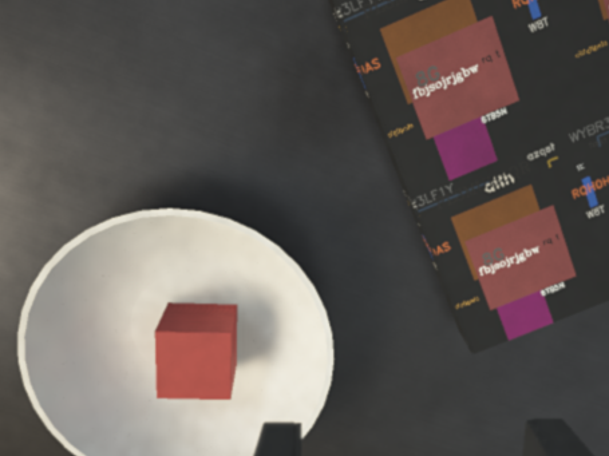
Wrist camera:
Relative to the camera, the bowl at 113,347 sits at a depth of 14.0 inches.
Of point 375,447 and the book at 530,114, the one farther from the camera is point 375,447.
Point 465,20 appears at a camera distance of 11.5 inches.
The range from the camera to the block at 196,351 is 12.6 inches.
Judging by eye, point 15,179 is 13.3 inches from the camera.
The camera is separated from point 340,385 by 14.6 inches.
In camera coordinates, point 22,70 has a depth of 12.7 inches.
